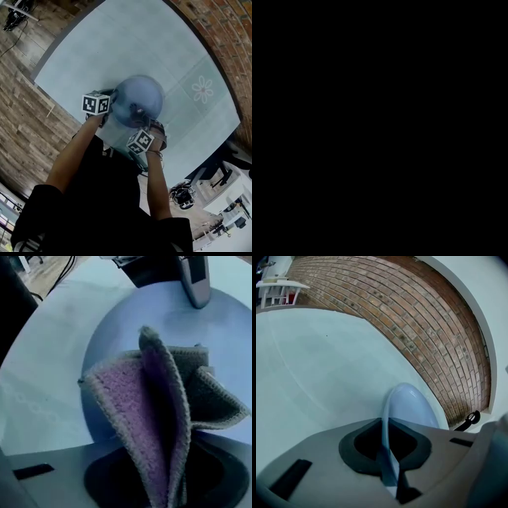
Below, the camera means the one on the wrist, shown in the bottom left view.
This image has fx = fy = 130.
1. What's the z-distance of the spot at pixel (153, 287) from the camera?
The spot at pixel (153, 287) sits about 131 millimeters away.
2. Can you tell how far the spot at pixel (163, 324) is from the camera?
Its depth is about 144 millimeters.
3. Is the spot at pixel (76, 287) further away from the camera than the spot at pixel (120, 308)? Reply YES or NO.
YES
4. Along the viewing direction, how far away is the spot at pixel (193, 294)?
The camera is 115 millimeters from the spot at pixel (193, 294).
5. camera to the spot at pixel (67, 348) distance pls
The spot at pixel (67, 348) sits about 152 millimeters away.
